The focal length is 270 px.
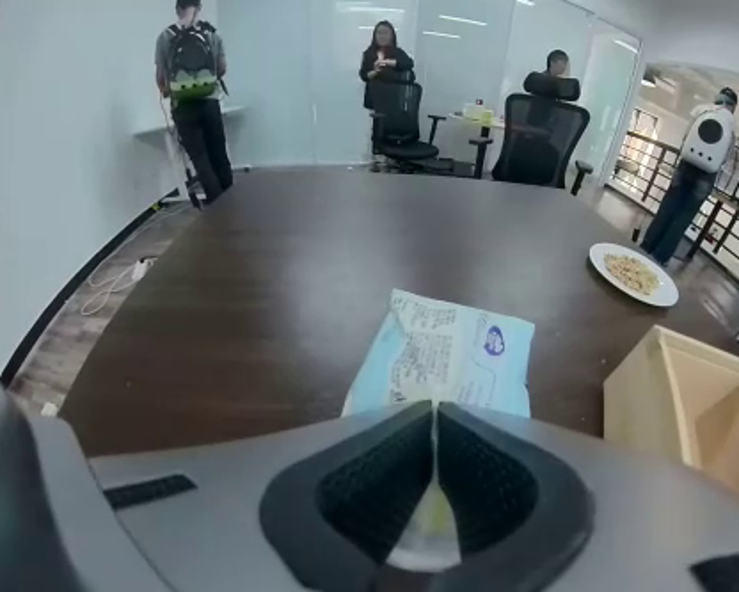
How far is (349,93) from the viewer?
2.614 metres

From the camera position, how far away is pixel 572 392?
177 mm

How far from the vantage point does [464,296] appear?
275 millimetres

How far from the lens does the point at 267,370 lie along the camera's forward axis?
0.219 metres

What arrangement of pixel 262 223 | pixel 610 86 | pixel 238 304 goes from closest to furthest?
pixel 238 304
pixel 262 223
pixel 610 86

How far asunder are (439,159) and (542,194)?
8.918 feet

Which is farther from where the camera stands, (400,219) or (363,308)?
(400,219)

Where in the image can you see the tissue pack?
[444, 352]

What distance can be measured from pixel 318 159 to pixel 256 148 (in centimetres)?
80.4

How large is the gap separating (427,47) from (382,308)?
3343 millimetres

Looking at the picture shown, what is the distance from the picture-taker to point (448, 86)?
243.9cm

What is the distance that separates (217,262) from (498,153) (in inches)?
135.95

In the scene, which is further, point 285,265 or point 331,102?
point 331,102

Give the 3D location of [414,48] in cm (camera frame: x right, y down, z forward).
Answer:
(33.3, -265.8, 221.8)

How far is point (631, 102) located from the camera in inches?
78.65

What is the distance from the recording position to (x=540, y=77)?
1078mm

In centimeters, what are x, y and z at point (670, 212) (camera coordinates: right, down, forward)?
(236.0, -64.9, 123.0)

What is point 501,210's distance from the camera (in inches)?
17.47
